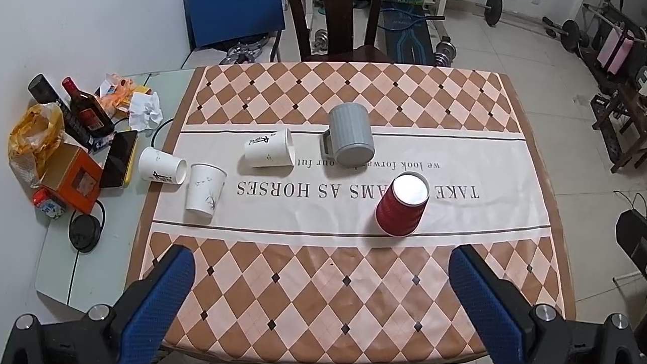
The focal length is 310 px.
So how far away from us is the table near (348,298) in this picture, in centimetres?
Roughly 45.6 centimetres.
